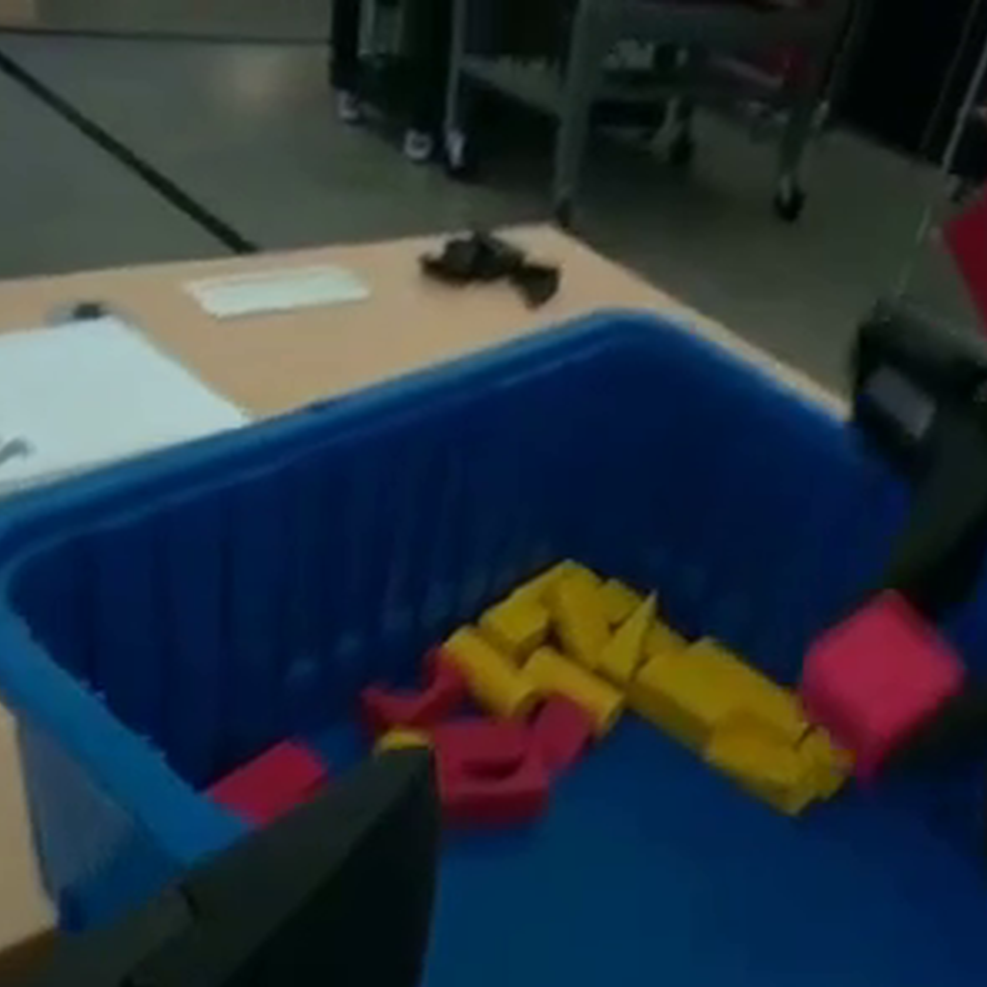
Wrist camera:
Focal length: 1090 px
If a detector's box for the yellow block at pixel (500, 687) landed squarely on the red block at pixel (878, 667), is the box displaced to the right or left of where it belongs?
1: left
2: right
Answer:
2
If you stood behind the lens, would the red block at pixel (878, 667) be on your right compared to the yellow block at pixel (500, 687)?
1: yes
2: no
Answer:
1
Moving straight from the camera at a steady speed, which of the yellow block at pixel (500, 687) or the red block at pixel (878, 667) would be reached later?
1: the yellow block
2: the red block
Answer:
1
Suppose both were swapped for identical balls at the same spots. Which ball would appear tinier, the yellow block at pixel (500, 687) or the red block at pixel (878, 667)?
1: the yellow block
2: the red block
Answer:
1
